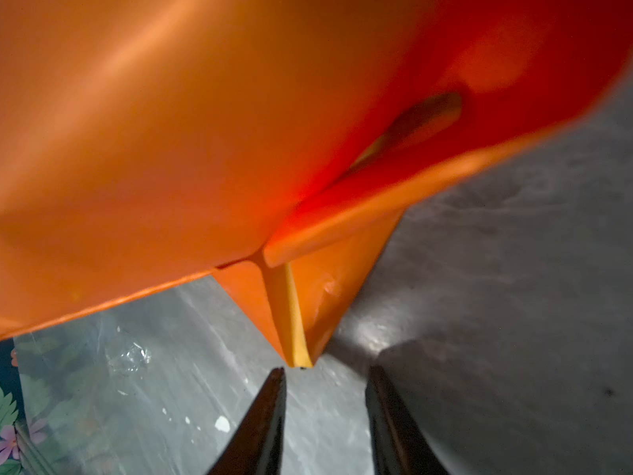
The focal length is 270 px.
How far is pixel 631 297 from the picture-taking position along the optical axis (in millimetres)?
59

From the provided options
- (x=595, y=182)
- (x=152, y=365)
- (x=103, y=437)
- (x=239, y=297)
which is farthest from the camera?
(x=103, y=437)

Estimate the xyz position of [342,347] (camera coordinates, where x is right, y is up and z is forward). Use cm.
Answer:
(1.0, -4.0, 10.3)

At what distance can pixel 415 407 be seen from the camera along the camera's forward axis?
0.091m

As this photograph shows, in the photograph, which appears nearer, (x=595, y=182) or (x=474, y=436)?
(x=595, y=182)

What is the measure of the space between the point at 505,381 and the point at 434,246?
0.041 meters

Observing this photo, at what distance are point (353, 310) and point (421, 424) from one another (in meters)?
0.041

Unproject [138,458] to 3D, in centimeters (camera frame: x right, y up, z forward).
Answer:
(-14.1, -16.4, 22.0)

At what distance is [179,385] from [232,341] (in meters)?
0.067

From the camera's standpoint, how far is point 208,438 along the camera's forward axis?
16.2 centimetres

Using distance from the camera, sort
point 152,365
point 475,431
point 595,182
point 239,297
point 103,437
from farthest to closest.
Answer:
point 103,437
point 152,365
point 239,297
point 475,431
point 595,182

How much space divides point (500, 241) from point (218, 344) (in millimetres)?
137

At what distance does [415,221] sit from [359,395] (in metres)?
0.066

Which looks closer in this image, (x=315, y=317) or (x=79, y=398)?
(x=315, y=317)

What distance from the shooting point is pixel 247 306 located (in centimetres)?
11.8

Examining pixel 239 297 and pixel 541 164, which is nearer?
pixel 541 164

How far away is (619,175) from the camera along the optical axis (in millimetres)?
57

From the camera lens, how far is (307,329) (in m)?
0.104

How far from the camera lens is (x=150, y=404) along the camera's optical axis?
0.198 metres

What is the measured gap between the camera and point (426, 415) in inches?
3.51

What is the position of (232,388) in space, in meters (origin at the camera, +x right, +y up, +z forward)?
(-0.044, -0.075, 0.143)

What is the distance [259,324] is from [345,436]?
0.178ft

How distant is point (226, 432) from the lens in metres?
0.151
